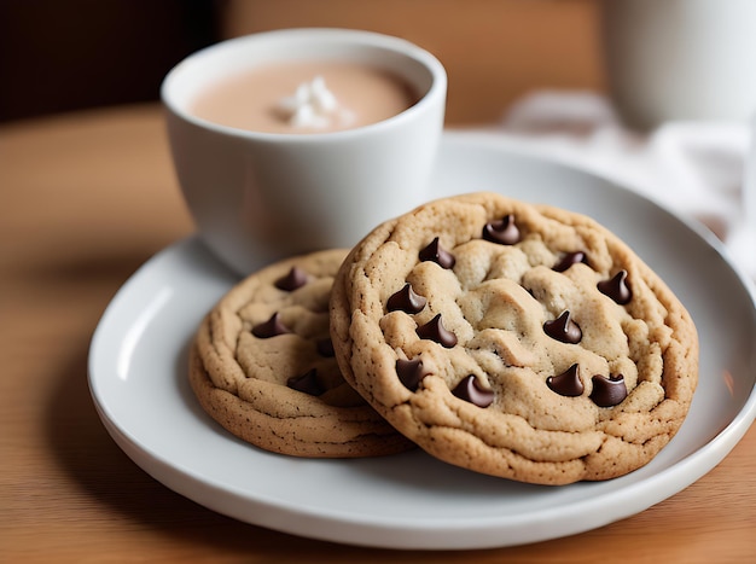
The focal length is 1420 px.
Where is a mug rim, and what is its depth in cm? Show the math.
Location: (309, 38)
Opposite edges: (160, 91), (445, 71)
Span in pixels = √((445 - 160)² + (91 - 71)²) = 286 px
Actual span ≈ 9.2 cm
Depth = focal length · actual span / span in pixels = 1420 · 9.2 / 286 = 45.7 cm
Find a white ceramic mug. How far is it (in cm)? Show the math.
Location: (301, 167)
Opposite edges: (180, 184), (443, 114)
Span in pixels = √((443 - 180)² + (184 - 114)²) = 272 px
Actual span ≈ 8.1 cm
Depth = focal length · actual span / span in pixels = 1420 · 8.1 / 272 = 42.3 cm
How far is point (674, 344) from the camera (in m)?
0.364
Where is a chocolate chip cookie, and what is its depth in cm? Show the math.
Location: (516, 338)
Opposite edges: (335, 280), (690, 400)
Span in pixels = √((690 - 335)² + (400 - 280)²) = 375 px
Actual span ≈ 9.5 cm
Depth = focal length · actual span / span in pixels = 1420 · 9.5 / 375 = 36.0 cm
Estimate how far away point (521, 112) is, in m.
0.583
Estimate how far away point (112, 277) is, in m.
0.463
